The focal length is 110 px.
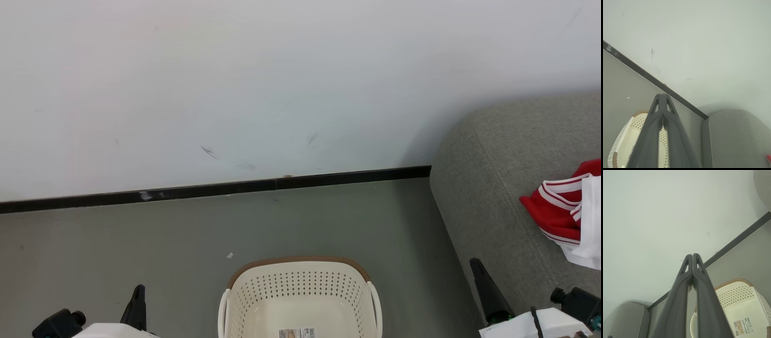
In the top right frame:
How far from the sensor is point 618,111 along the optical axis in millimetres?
449

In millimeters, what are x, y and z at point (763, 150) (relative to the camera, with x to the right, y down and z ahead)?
(325, 283, 539)

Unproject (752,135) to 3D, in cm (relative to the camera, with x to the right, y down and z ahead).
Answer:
(29.4, 23.6, 57.5)

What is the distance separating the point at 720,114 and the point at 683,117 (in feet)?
0.722

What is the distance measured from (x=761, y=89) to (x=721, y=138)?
1.097 ft

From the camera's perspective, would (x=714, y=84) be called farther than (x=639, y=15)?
Yes

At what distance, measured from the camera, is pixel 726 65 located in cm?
58.2

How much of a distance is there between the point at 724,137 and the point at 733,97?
24.0cm

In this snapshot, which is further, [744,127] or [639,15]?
[744,127]

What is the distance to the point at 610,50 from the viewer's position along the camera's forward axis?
540mm

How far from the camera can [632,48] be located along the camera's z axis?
1.759 feet

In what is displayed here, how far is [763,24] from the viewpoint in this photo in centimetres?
45.1

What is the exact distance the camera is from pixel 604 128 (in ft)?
1.235

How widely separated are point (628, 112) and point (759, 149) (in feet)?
1.928

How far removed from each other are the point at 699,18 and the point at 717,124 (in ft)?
1.814

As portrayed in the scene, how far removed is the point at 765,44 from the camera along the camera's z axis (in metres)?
0.502

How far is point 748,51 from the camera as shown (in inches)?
20.91

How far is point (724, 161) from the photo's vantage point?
0.549 m

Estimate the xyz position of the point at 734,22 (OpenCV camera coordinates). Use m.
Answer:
(0.177, -0.230, 0.454)

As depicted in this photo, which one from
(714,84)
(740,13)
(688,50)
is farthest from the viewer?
(714,84)

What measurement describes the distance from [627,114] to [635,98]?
95 millimetres

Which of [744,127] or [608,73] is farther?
[744,127]

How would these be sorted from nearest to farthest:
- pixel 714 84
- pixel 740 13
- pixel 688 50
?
1. pixel 740 13
2. pixel 688 50
3. pixel 714 84
